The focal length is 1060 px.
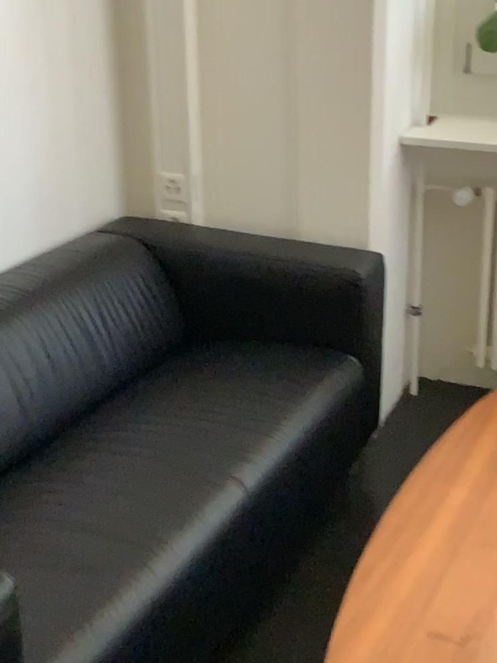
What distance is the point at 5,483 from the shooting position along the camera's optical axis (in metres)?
2.28

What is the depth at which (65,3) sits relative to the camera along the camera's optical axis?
2903mm

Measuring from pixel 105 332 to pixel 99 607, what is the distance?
102cm

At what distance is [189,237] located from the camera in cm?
295

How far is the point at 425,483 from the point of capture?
2.22m

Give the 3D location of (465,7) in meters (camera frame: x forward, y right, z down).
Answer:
(3.23, 0.67, -1.01)

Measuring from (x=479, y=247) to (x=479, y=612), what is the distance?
169 cm

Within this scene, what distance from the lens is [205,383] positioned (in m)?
2.63

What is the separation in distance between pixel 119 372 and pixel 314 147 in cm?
83

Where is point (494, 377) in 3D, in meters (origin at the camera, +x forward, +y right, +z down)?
(3.44, 0.80, 0.15)

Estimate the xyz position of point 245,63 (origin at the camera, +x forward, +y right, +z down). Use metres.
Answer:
(2.98, -0.01, -0.76)

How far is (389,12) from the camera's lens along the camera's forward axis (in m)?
2.82

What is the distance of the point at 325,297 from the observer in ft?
9.27

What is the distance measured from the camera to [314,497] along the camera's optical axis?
108 inches

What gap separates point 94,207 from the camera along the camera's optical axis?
3189mm
